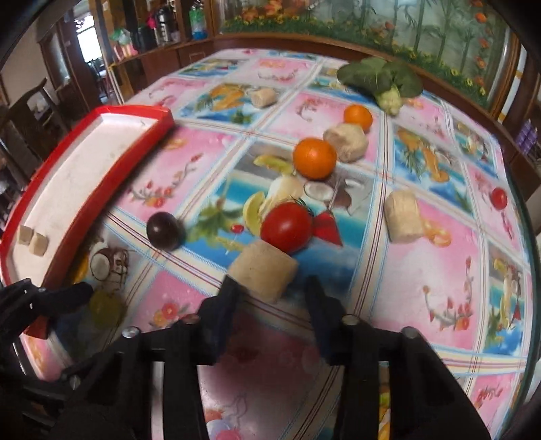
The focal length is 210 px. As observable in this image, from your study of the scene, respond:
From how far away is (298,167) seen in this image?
0.522 ft

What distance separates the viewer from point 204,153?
189 mm

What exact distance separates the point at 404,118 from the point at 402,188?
0.17 metres

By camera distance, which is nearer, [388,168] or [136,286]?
[136,286]

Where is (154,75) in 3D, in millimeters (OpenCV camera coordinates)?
(-842, -1104, 1060)

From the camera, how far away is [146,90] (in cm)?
29.2

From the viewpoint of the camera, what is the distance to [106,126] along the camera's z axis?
0.23 meters

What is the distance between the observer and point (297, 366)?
10.0 cm

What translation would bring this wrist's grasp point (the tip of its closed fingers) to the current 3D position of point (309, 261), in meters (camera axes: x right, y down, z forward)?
(0.026, -0.014, 0.004)

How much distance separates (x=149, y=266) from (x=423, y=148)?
0.33 m

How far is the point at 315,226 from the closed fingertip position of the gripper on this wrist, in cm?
5.1

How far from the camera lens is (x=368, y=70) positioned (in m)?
0.23

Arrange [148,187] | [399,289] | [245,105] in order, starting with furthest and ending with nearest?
[245,105]
[148,187]
[399,289]

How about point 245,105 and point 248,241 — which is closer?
point 248,241

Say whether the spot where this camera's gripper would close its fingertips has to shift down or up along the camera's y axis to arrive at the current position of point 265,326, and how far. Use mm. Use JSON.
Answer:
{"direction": "down", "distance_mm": 23}

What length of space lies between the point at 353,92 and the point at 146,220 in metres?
0.35

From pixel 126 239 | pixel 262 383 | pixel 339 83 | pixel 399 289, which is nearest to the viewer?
pixel 262 383

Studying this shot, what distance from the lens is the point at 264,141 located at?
0.20 metres

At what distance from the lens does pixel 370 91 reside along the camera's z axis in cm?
24.9

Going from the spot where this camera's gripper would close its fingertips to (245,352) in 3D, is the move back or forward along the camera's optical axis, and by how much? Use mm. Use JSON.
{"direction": "back", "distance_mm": 25}

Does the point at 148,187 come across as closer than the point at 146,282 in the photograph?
No

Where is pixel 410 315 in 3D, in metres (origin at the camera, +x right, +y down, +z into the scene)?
(0.098, 0.062, 0.110)

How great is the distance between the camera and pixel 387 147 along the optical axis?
196 mm

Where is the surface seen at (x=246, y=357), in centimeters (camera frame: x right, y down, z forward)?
(-1.3, 7.6, 10.3)

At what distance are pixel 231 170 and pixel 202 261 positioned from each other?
8.5 centimetres

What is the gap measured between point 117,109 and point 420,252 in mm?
408

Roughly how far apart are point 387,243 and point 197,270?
138 millimetres
